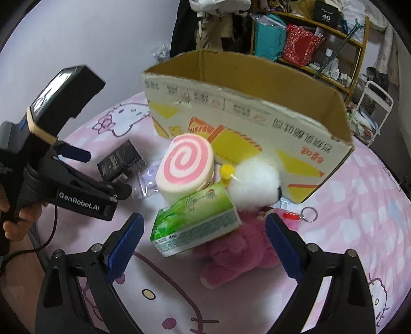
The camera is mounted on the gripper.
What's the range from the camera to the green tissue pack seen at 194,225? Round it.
12 cm.
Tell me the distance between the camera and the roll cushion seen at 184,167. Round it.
16 cm.
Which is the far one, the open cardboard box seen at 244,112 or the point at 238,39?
The point at 238,39.
